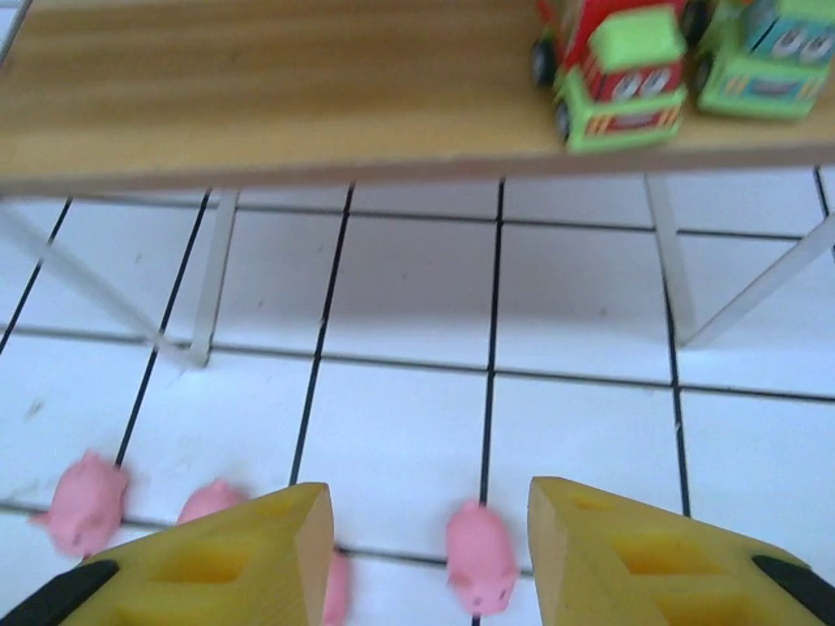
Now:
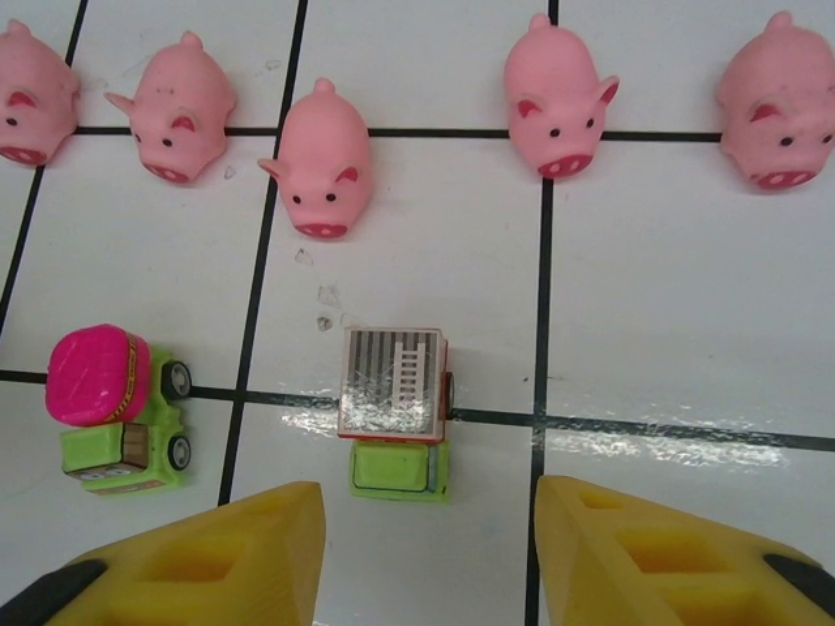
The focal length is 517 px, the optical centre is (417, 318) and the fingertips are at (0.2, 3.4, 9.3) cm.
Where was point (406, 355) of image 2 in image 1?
out of view
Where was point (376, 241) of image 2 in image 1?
out of view
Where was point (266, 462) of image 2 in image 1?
out of view
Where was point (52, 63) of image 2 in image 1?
[110, 479]
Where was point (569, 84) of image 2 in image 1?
[490, 566]
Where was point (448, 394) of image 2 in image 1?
out of view
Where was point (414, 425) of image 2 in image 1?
out of view
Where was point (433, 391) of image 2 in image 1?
out of view
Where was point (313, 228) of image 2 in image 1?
out of view
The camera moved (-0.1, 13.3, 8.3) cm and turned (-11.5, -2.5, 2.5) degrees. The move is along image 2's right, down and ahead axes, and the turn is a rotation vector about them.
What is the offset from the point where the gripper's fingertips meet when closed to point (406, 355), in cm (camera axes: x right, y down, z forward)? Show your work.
In image 1: out of view, so can't triangulate
Depth by eye: about 13.4 cm
Right of the camera = (x - centre x) * depth / focal length = (406 - 417) * 13.4 / 517 = -0.3 cm
Down from the camera = (y - centre y) * depth / focal length = (355 - 318) * 13.4 / 517 = 1.0 cm
From the fingertips = (right, down, depth) - fingertips = (-0.3, 1.0, 13.4) - (0.2, 3.4, 9.3) = (-0.5, -2.4, 4.1) cm
Is that point where the fingertips would close? no
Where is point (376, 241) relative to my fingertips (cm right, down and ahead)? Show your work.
In image 1: out of view, so can't triangulate
Depth by eye: about 18.2 cm
Right of the camera = (x - centre x) * depth / focal length = (376 - 417) * 18.2 / 517 = -1.4 cm
Down from the camera = (y - centre y) * depth / focal length = (241 - 318) * 18.2 / 517 = -2.7 cm
From the fingertips = (right, down, depth) - fingertips = (-1.4, -2.7, 18.2) - (0.2, 3.4, 9.3) = (-1.6, -6.1, 8.9) cm
Is that point where the fingertips would close? no
